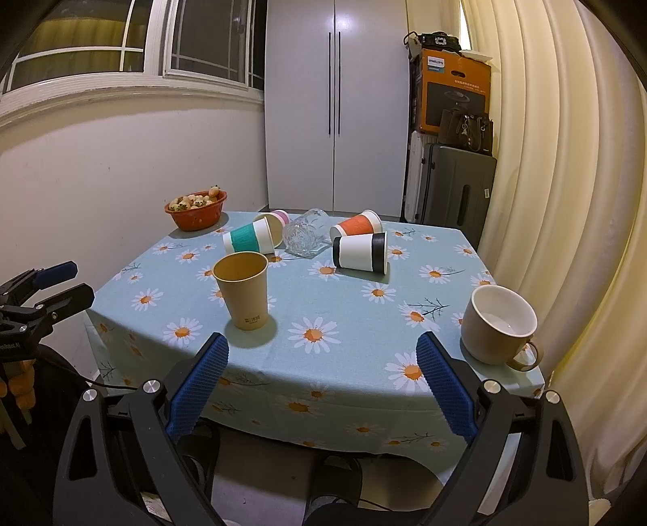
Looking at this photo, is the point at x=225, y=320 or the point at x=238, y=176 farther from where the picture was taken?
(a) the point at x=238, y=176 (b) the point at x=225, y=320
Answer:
a
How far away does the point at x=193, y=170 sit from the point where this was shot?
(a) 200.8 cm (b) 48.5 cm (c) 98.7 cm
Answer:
c
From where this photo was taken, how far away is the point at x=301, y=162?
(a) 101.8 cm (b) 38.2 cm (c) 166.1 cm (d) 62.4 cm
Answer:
c
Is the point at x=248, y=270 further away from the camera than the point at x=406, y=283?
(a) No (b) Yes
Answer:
a
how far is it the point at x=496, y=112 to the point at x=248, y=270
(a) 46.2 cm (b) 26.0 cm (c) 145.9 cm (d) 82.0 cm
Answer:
c
